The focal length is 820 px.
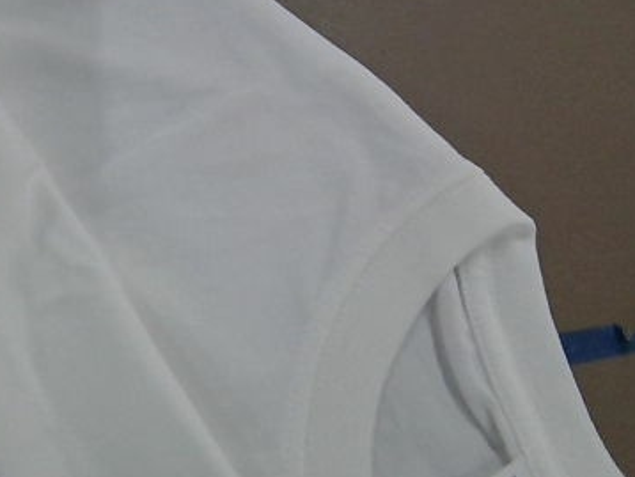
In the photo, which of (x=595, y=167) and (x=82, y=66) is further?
(x=595, y=167)

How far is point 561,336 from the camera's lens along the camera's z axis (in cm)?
25.4

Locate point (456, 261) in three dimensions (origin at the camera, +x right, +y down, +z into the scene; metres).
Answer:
(0.042, 0.007, 0.250)

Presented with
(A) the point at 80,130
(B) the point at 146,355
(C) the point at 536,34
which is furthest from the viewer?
(C) the point at 536,34

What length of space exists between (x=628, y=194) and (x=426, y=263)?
80mm

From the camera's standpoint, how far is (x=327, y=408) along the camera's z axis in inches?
8.79

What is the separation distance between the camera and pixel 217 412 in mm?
215

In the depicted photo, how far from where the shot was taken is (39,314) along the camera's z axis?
0.21m

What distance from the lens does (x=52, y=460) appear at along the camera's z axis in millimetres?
200

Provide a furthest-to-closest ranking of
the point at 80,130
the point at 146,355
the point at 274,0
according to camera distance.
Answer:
the point at 274,0 > the point at 80,130 > the point at 146,355

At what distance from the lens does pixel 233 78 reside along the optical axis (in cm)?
25.8

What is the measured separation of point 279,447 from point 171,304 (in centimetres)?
4.9

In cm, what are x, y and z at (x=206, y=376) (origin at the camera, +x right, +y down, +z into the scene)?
(-3.0, 3.7, 21.8)

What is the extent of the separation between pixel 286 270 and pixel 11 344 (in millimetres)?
78

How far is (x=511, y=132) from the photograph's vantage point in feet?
0.91

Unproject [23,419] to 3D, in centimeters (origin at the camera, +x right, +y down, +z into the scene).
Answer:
(-7.4, 4.6, 20.2)

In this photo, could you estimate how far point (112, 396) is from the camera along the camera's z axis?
0.688 feet

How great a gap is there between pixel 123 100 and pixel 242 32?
4.6cm

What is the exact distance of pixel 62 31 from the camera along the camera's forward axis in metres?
0.25

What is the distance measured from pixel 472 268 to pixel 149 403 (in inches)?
4.11

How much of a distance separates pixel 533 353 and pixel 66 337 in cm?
13.4

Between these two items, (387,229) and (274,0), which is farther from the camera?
(274,0)
